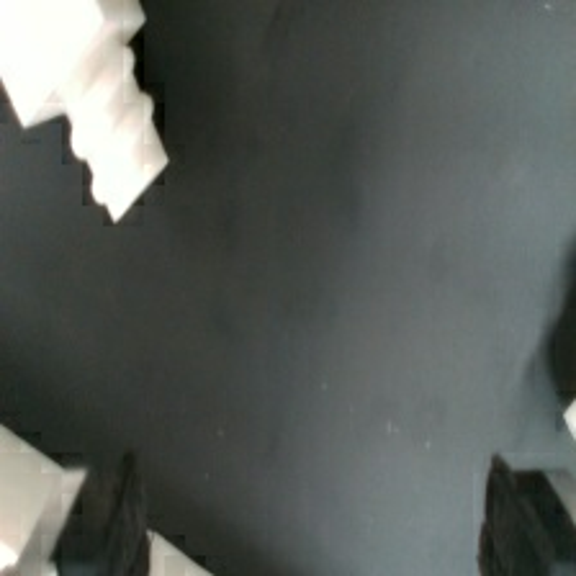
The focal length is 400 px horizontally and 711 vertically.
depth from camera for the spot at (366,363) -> Roughly 15.6 centimetres
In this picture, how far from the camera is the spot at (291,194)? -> Roughly 14.5 centimetres
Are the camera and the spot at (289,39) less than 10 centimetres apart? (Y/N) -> N
